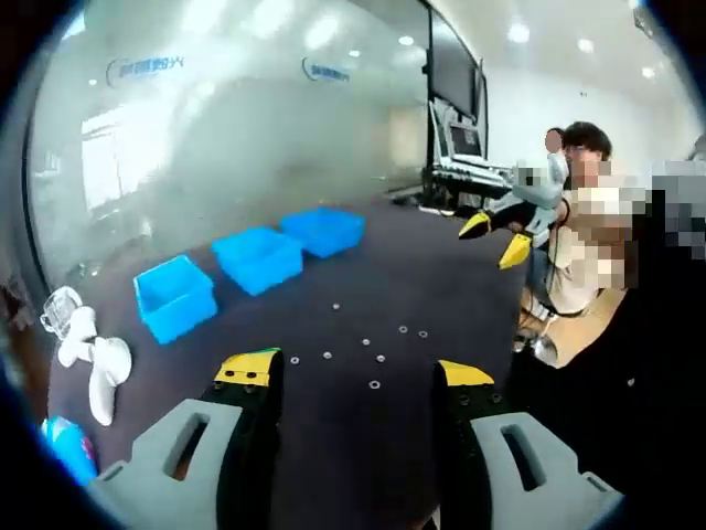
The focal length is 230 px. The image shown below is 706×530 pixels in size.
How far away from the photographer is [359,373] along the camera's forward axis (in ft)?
0.722

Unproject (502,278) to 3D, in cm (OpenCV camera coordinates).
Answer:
(26.1, 4.1, 37.0)

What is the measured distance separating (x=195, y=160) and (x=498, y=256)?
0.780 meters

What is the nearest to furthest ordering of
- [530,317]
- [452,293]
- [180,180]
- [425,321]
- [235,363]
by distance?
[235,363] < [425,321] < [452,293] < [180,180] < [530,317]

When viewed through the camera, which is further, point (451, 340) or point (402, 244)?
point (402, 244)

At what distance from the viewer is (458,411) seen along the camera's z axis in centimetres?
6.1

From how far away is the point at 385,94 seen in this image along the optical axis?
926mm

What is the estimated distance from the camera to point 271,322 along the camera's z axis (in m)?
0.290

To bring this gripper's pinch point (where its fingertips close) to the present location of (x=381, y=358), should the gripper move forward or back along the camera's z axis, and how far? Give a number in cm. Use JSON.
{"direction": "forward", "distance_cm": 11.3}

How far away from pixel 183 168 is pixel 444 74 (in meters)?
0.866

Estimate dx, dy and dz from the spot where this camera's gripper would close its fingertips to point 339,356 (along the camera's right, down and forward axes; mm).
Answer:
(-20, 60, 118)

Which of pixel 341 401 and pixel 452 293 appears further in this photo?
pixel 452 293

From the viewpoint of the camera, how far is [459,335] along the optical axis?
0.260 m

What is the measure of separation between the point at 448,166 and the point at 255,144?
655mm

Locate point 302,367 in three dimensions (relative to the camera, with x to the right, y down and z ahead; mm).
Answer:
(-61, 119, 227)

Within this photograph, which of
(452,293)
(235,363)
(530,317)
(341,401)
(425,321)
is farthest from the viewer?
(530,317)

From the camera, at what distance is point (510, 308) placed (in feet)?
0.962

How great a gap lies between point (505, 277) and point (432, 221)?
1.089ft

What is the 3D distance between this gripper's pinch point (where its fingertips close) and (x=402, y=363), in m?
0.132

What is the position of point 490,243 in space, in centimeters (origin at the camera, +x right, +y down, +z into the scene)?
(32.2, -3.2, 51.4)

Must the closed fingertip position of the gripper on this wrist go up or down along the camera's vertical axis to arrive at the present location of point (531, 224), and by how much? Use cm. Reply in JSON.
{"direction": "up", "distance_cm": 9.4}

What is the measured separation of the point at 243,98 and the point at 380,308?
0.664m

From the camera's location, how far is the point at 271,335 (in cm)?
27.0

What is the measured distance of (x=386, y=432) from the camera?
0.158 m

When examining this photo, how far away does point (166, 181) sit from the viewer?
42.4cm

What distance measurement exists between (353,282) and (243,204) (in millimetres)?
461
